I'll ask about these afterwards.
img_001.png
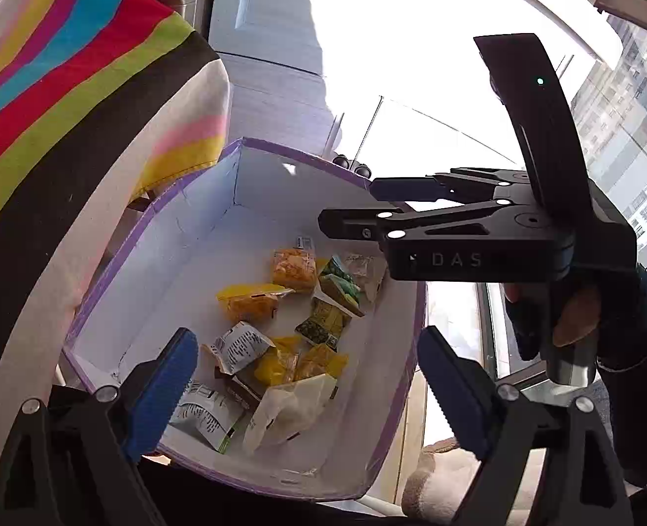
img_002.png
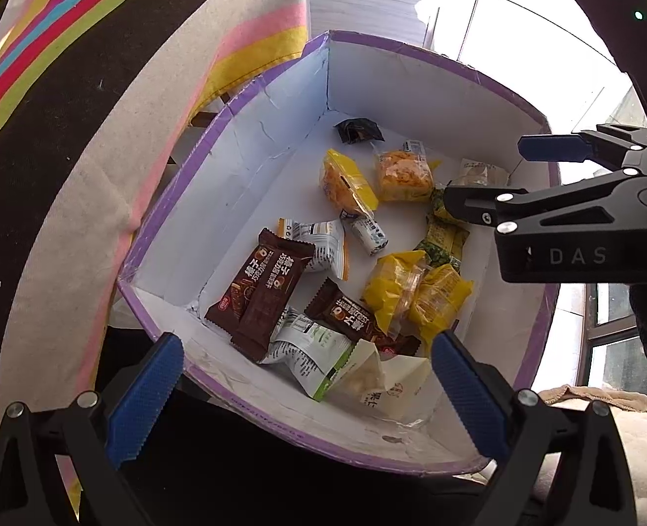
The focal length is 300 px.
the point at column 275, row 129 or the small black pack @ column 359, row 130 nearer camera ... the point at column 275, row 129
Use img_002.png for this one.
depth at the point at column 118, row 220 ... 121 mm
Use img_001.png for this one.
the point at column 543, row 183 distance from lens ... 94 mm
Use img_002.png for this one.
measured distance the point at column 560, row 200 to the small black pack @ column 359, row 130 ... 252 mm
